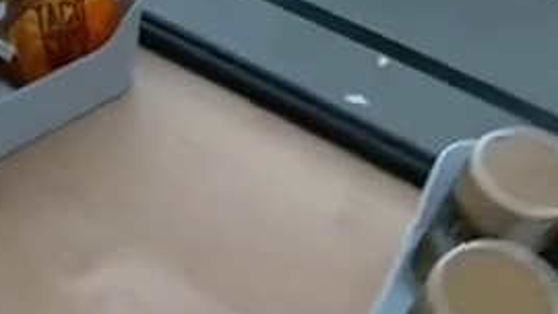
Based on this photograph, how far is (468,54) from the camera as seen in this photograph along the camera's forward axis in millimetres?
1924

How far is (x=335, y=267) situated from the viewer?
0.439 metres

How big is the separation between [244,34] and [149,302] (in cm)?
150.7

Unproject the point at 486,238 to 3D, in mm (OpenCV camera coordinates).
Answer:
(105, 43, 359)

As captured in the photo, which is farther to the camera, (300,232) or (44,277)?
(300,232)

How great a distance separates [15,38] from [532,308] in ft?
1.152

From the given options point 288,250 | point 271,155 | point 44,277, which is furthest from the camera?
point 271,155

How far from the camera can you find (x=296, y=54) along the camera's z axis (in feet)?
5.998

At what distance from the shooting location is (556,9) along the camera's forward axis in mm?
2109

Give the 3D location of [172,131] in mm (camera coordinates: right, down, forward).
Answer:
(-80, -18, 492)

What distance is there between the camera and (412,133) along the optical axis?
170.4cm

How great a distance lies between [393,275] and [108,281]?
6.90 inches

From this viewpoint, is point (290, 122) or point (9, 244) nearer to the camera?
point (9, 244)

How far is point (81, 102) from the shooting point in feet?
1.555

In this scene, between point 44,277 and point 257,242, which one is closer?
point 44,277

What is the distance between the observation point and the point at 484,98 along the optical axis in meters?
1.825

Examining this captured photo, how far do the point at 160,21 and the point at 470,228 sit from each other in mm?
298

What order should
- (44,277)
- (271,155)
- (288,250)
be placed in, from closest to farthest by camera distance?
(44,277) → (288,250) → (271,155)

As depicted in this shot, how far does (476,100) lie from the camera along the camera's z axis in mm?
1815

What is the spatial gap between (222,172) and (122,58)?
4.28 inches

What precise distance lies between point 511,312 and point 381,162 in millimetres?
204

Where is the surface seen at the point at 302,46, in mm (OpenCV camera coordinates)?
(54, -290, 1850)

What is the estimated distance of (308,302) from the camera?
1.374 ft
